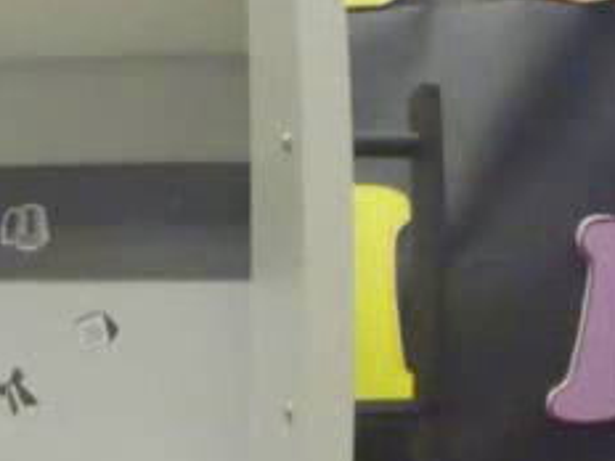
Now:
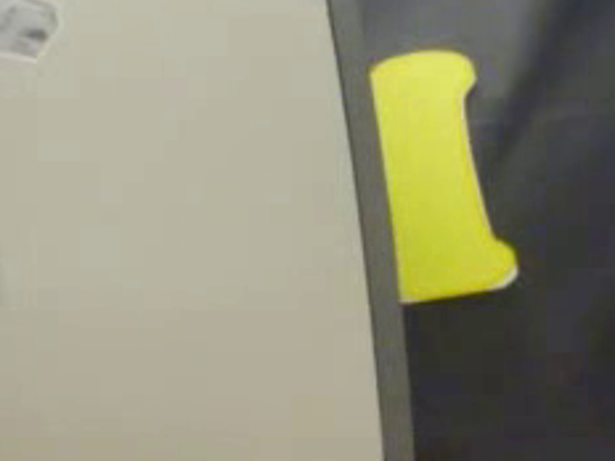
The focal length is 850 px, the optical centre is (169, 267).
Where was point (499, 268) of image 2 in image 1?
[404, 393]
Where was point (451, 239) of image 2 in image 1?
[361, 360]
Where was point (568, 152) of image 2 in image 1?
[486, 292]
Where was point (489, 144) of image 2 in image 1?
[413, 278]
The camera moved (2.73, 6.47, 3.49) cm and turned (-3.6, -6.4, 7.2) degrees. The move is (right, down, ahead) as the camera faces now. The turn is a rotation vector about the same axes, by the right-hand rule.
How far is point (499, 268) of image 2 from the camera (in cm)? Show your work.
Same point in image 1: (404, 393)
Lens distortion: too large to triangulate
Estimated depth ≈ 94.3 cm
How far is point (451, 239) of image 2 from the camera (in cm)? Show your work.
Same point in image 1: (361, 360)
Lens distortion: too large to triangulate
Estimated depth ≈ 94.9 cm
